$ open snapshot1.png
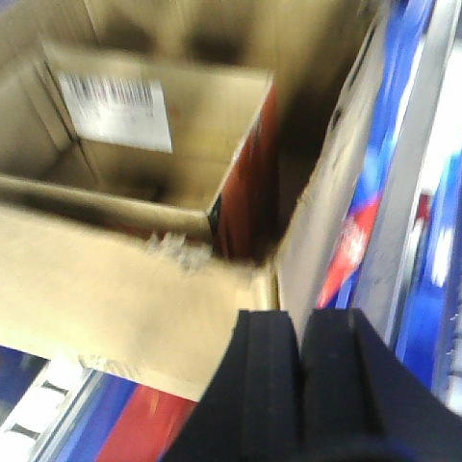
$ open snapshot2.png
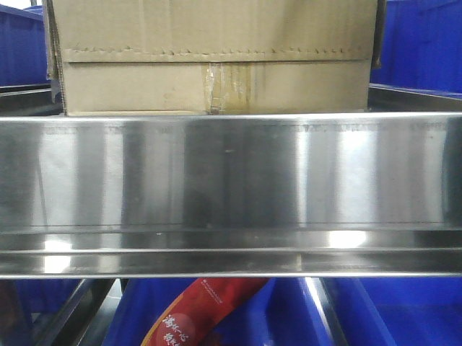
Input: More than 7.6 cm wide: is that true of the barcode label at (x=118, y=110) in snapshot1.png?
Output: yes
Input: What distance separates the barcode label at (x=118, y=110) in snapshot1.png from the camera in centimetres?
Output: around 44.1 cm
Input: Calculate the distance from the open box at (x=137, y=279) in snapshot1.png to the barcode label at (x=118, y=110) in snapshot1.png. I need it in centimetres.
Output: around 25.2 cm
